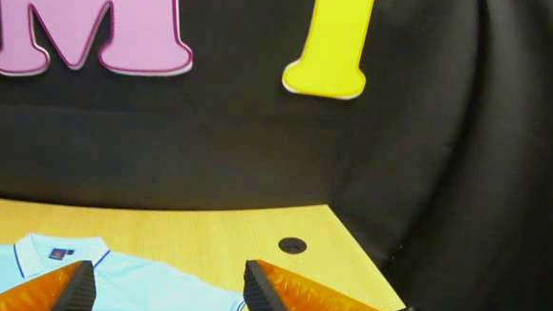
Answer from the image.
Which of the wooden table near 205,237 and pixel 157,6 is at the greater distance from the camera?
the wooden table near 205,237
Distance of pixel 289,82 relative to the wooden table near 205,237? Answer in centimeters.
35.9 centimeters
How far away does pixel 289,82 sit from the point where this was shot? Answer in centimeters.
51.8 centimeters
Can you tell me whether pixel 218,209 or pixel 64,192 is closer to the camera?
pixel 64,192
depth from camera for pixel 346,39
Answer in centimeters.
50.5 centimeters
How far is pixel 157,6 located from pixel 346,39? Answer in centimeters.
32.6 centimeters
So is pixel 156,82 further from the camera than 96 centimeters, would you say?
nope
